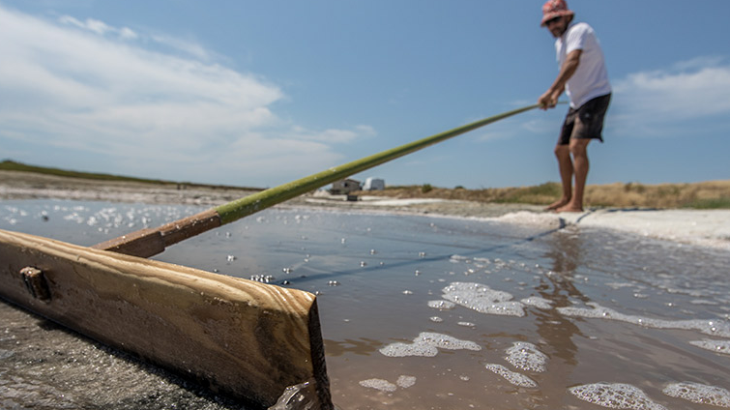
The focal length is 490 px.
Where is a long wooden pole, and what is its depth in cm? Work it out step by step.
Pixel: (276, 193)
Edge pixels: (98, 248), (539, 104)
Span in the image = sqrt((539 - 98)**2 + (248 - 104)**2) = 464 px
Actual span ~ 160.0 cm
Distance from the camera = focal length * actual span / span in the image = 490 * 160.0 / 464 = 169.0 cm
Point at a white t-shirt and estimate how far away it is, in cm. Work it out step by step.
Pixel: (587, 65)
Edge pixels: (576, 23), (590, 100)
Span in the image = sqrt((590 - 576)**2 + (100 - 23)**2) = 78 px
Actual span ~ 56.7 cm
Distance from the camera = focal length * actual span / span in the image = 490 * 56.7 / 78 = 356.2 cm
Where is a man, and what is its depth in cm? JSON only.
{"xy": [580, 98], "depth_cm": 362.3}
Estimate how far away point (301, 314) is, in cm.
88.0
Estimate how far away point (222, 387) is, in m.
1.002
